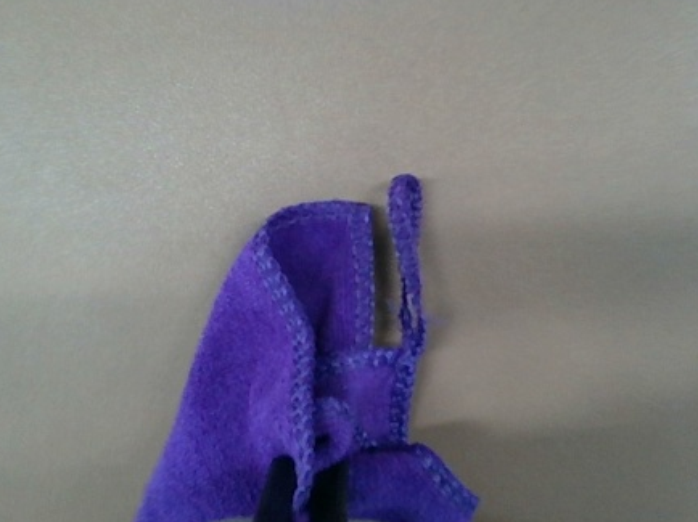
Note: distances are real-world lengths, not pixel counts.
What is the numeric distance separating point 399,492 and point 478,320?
0.178ft

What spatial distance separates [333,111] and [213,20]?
0.145ft

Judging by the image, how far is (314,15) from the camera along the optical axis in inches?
7.01

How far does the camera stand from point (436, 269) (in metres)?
0.181

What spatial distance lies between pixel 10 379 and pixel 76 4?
0.387 ft

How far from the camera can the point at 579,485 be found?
0.183 m

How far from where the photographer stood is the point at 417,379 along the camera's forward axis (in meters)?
0.185

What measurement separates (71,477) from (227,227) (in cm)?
9.7

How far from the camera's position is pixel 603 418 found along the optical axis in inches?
7.12

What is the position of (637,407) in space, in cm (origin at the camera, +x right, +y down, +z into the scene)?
(8.4, 4.3, 18.0)

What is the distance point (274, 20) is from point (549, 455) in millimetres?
151

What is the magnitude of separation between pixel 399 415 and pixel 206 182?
0.287 ft

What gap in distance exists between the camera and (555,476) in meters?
0.184

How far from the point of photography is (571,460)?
18.3 centimetres

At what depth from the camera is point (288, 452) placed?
15.0 cm

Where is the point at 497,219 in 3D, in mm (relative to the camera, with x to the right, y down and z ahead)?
(43, -12, 178)

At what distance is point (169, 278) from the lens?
189 millimetres

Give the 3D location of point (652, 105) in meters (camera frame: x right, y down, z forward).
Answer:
(0.084, -0.043, 0.172)
